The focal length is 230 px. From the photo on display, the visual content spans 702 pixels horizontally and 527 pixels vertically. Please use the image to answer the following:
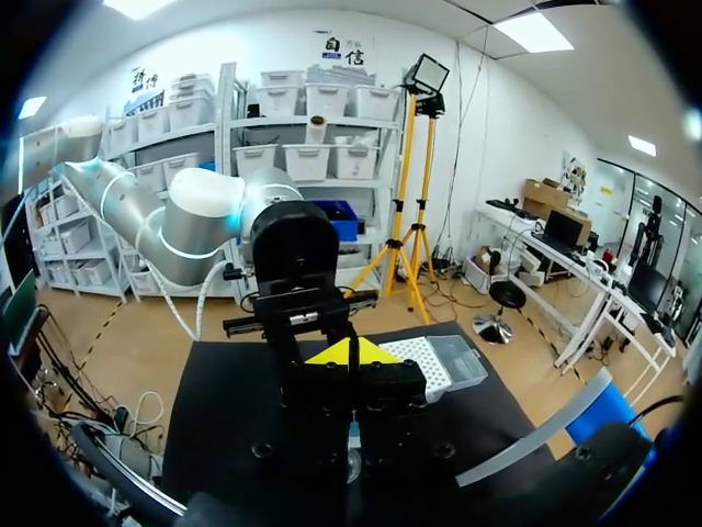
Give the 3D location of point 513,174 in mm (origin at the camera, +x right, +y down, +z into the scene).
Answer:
(1996, -1049, 2282)

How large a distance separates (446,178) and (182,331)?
2734mm

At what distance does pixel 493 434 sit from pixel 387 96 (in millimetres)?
1684

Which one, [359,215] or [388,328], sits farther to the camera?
[359,215]

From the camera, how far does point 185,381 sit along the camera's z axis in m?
0.334

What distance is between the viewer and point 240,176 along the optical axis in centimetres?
132.4

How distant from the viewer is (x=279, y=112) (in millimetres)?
1239

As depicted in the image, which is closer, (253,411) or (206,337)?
(253,411)

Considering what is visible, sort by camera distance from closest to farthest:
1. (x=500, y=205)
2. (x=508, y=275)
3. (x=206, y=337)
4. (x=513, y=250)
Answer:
(x=206, y=337)
(x=500, y=205)
(x=508, y=275)
(x=513, y=250)

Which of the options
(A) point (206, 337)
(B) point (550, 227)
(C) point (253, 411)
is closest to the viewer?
(C) point (253, 411)

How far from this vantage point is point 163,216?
227 millimetres

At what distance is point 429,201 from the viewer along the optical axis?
2208mm

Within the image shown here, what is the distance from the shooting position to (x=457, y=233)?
246.2cm

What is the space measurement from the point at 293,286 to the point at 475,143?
2.609 metres

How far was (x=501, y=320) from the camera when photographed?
1.667m

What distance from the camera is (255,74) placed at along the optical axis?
1.348 m

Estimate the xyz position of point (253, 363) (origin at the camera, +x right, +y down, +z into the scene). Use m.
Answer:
(-0.216, 0.226, 0.420)

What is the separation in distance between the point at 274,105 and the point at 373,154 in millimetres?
742

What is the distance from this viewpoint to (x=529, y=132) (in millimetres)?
2059

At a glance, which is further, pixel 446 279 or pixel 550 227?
pixel 446 279

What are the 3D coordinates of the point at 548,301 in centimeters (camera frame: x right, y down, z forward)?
(220.9, 50.3, 192.1)

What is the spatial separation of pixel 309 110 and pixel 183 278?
1.383 meters

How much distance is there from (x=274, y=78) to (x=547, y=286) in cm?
355.2
